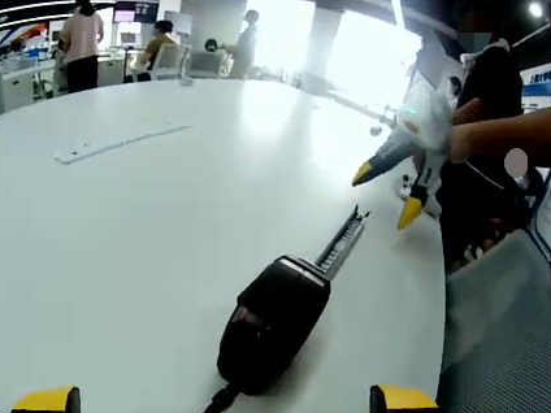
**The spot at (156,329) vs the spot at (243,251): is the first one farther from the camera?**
No

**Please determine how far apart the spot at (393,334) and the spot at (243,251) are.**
0.188 meters

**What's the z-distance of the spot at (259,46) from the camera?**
5.038 meters

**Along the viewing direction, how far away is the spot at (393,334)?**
0.252 meters

